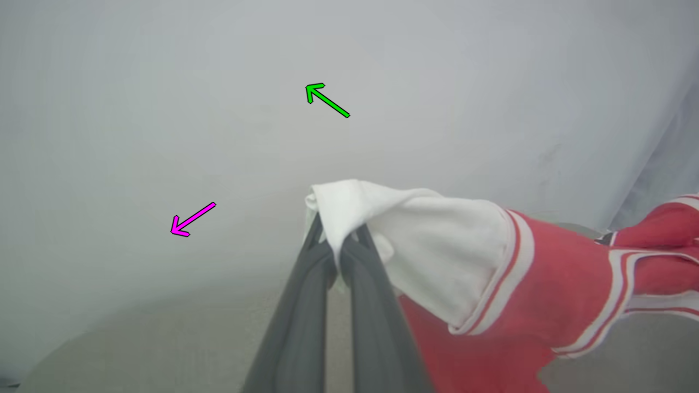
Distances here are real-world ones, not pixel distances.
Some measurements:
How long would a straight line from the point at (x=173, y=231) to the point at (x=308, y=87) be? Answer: They're about 37.1cm apart.
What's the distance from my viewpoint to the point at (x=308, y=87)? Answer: Estimated at 45.2cm.
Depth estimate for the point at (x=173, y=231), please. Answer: Roughly 50.5cm.
